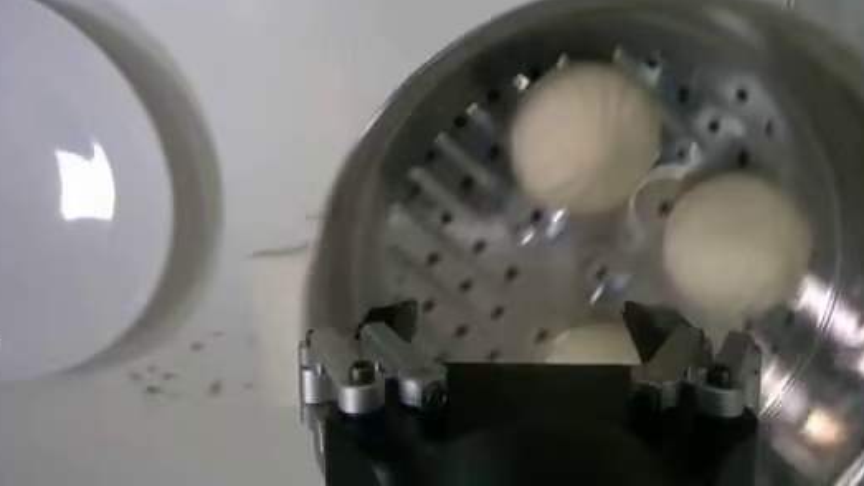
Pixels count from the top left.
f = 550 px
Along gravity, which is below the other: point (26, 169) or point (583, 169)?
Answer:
point (26, 169)
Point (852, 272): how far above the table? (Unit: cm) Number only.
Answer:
16.2
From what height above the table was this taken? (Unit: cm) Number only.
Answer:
44.9
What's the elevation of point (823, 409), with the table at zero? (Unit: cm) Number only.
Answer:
18.5
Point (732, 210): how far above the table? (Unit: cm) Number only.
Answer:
18.0
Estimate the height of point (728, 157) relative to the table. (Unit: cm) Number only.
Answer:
14.9
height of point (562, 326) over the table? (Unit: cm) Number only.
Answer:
14.6
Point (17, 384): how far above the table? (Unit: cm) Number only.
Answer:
0.0
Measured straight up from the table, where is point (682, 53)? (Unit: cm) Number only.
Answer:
14.9
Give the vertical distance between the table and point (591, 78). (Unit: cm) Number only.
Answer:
17.8
